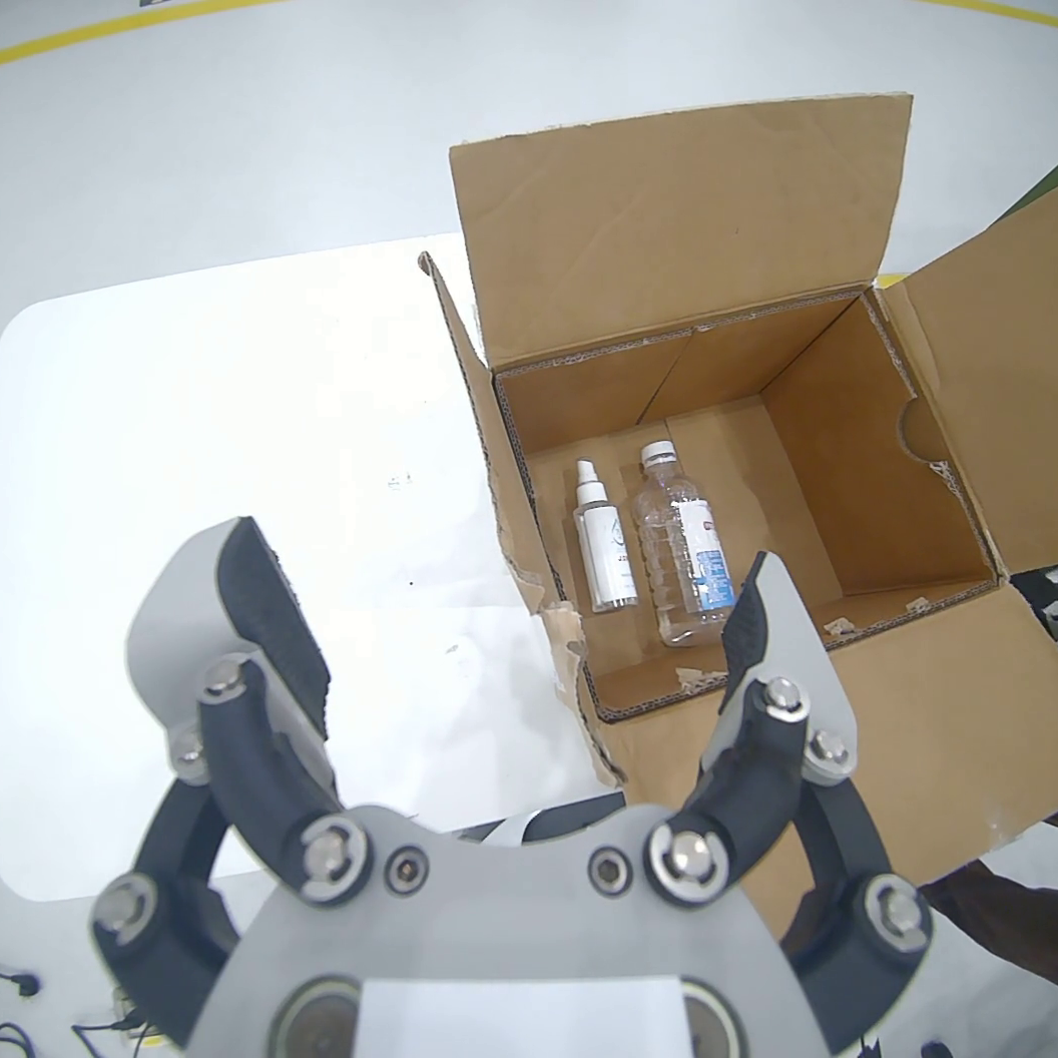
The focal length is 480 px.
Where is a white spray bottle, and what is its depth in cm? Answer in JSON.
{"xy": [606, 541], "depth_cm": 41.6}
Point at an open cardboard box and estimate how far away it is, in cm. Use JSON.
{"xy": [940, 721], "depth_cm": 25.6}
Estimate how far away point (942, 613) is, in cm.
29.5
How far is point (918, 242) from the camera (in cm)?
133.2
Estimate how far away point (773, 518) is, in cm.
46.8
